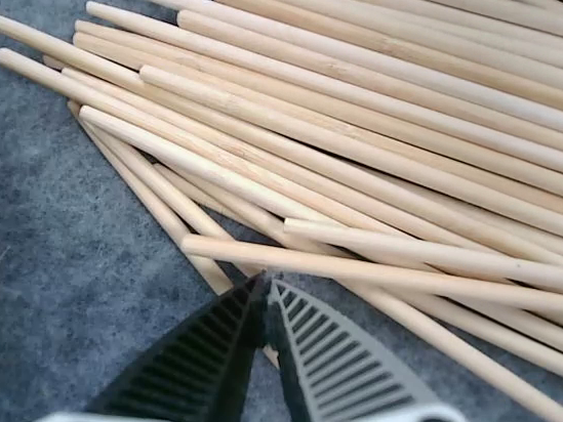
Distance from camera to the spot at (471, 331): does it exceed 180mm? no
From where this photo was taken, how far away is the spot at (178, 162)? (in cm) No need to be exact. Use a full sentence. From the lens, the spot at (178, 162) is about 13cm away.
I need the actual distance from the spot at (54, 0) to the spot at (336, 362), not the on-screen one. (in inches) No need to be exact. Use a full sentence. The spot at (54, 0) and the spot at (336, 362) sit about 6in from each other.
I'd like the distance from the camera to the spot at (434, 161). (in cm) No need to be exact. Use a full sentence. From the viewpoint of this photo, the spot at (434, 161) is 13cm away.
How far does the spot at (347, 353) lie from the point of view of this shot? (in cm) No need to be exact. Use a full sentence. From where the picture was taken, the spot at (347, 353) is about 9cm away.
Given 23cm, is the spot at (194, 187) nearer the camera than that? yes
